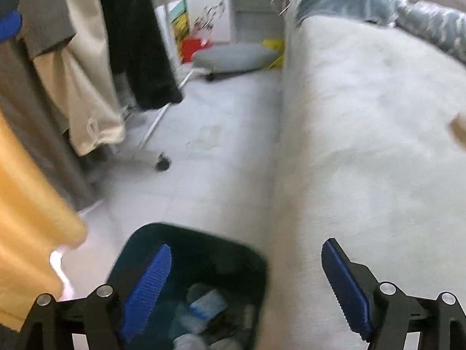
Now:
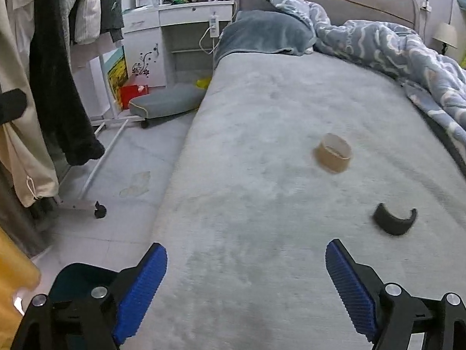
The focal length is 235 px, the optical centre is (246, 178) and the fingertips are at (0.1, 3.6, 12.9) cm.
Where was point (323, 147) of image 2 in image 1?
[461, 124]
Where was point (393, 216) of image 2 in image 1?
out of view
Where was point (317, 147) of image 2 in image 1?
[451, 121]
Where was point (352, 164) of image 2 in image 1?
out of view
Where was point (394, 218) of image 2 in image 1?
out of view
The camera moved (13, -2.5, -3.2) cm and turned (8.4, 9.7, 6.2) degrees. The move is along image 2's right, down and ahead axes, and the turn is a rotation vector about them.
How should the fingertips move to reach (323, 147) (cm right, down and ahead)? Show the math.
Same point in image 1: (461, 124)
Lens distortion: too large to triangulate
Estimated depth ~ 28.3 cm
Right of the camera ~ 9.8 cm
Down from the camera ~ -3.9 cm
From the fingertips = (right, down, depth) - fingertips = (9.8, -3.9, 28.3) - (0.1, 3.6, 12.9) = (9.7, -7.5, 15.4) cm
If I closed now, would that point be between the fingertips? no
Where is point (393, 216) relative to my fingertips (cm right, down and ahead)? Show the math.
Same point in image 1: out of view, so can't triangulate
Estimated depth ~ 19.8 cm
Right of the camera ~ 14.7 cm
Down from the camera ~ 3.8 cm
From the fingertips = (right, down, depth) - fingertips = (14.7, 3.8, 19.8) - (0.1, 3.6, 12.9) = (14.6, 0.2, 6.9) cm
If I closed now, would that point be between the fingertips? no
